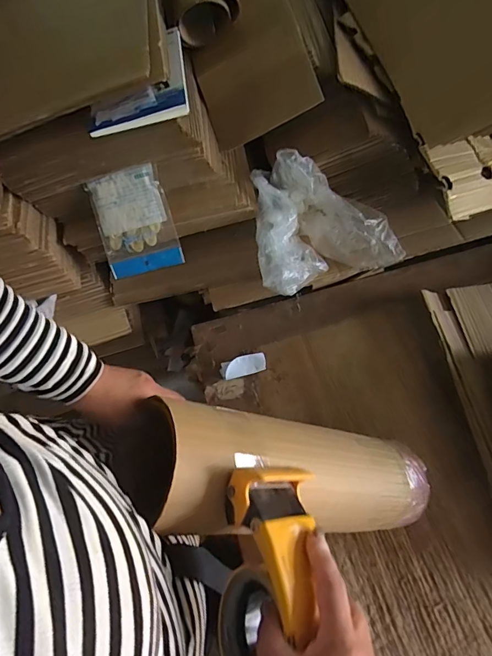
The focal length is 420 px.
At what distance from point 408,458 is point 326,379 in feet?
0.669

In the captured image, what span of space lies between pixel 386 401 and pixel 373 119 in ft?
1.604

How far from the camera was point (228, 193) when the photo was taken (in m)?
0.755

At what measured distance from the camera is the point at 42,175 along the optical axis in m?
0.739

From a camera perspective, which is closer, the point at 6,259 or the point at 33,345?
the point at 33,345

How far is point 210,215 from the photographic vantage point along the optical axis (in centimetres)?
76.3

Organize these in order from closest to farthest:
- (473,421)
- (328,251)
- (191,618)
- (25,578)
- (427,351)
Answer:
1. (25,578)
2. (191,618)
3. (473,421)
4. (427,351)
5. (328,251)

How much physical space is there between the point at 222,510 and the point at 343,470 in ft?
0.532

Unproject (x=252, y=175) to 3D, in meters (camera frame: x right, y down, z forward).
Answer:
(0.012, -0.278, 0.768)

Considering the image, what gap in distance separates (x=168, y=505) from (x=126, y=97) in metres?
0.634

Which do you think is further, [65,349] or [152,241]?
[152,241]

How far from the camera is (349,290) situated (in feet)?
2.750

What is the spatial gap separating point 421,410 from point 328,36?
2.340 ft

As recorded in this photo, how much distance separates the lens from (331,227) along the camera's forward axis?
798mm

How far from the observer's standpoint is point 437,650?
0.548m

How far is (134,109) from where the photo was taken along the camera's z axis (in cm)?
67.4

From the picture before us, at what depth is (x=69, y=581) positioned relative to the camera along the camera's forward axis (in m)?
0.184

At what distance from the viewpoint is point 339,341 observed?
2.527ft

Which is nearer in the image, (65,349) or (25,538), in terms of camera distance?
(25,538)

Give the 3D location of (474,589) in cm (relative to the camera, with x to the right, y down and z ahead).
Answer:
(31.2, 35.8, 57.5)

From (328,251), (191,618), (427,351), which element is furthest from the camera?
(328,251)

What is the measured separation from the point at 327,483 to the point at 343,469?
1.22 inches

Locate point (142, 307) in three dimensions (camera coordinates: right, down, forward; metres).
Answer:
(-0.232, -0.045, 0.938)
